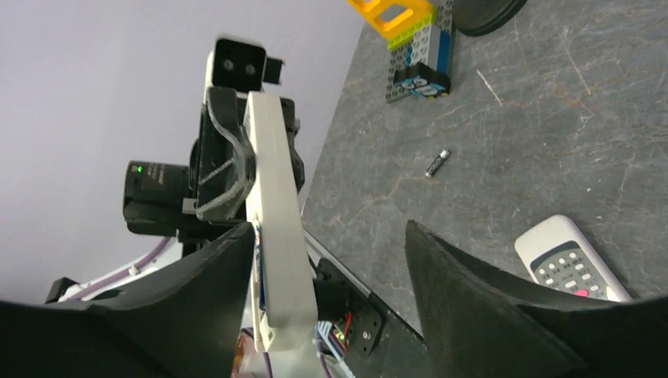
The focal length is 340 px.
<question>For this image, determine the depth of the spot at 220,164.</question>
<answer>24.0cm</answer>
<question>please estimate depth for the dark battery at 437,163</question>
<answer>44.5cm</answer>
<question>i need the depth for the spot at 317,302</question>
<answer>50.3cm</answer>
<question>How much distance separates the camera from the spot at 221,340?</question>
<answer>10.3cm</answer>
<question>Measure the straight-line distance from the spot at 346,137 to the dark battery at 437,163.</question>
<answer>25.6cm</answer>
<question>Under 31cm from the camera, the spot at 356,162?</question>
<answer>no</answer>
